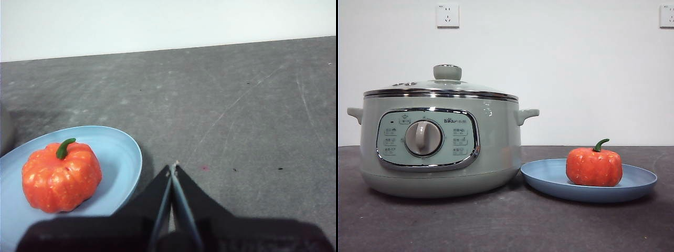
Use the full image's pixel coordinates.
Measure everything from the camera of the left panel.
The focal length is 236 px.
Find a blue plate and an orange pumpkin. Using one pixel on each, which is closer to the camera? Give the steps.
Blue plate: at (118, 152), depth ≈ 33.3 cm
Orange pumpkin: at (62, 176), depth ≈ 23.4 cm
Compare the depths: 23.4 < 33.3
Closer: orange pumpkin
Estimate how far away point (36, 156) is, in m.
0.255
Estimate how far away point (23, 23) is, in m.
0.739
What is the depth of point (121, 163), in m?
0.317
